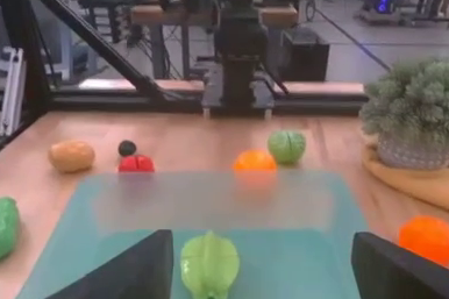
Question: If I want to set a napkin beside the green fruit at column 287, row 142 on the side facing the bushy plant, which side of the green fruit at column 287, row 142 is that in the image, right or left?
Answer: Right

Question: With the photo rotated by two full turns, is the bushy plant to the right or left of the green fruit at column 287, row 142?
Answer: Right

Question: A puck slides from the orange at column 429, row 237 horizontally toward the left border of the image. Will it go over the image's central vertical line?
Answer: Yes

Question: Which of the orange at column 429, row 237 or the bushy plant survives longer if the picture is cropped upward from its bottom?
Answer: The bushy plant

